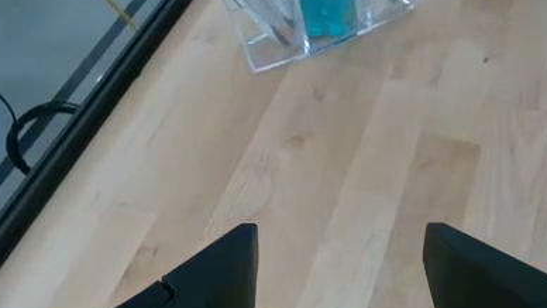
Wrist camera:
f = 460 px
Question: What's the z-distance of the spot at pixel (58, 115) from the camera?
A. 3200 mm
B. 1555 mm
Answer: B

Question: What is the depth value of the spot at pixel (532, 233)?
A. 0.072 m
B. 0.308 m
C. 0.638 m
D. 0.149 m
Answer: B

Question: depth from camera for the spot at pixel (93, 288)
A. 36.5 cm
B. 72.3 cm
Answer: A

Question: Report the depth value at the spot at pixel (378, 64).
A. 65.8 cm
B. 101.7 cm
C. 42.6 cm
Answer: C

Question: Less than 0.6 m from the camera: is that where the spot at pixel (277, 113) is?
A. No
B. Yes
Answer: B

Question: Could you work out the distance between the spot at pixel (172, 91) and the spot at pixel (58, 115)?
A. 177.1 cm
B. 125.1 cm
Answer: B

